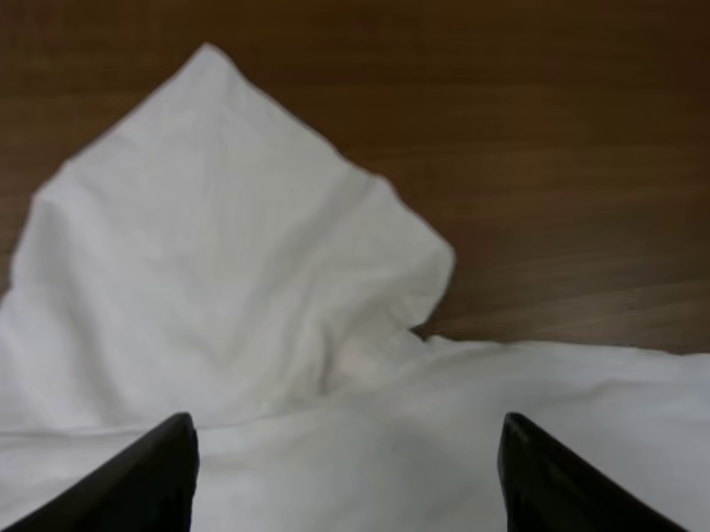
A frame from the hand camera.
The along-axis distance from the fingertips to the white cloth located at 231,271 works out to 0.138 m.
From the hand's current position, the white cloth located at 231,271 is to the left.
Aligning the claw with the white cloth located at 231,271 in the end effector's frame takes 0.059 m to the left and 0.033 m down.
